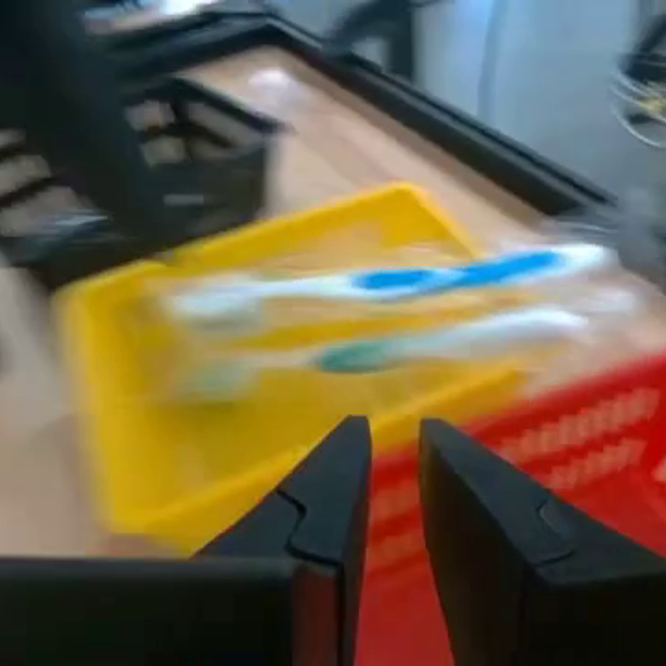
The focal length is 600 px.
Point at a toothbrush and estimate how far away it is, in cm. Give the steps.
Position in the image: (222, 306)
Opposite edges: (173, 314), (613, 254)
Size in pixels = √((613 - 173)² + (314 - 254)²) = 444 px
Physical size ≈ 16.2 cm
Distance = focal length × physical size / size in pixels = 600 × 16.2 / 444 = 21.9 cm
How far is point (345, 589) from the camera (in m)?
0.07
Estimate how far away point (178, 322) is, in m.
0.23
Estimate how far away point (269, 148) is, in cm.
31.3
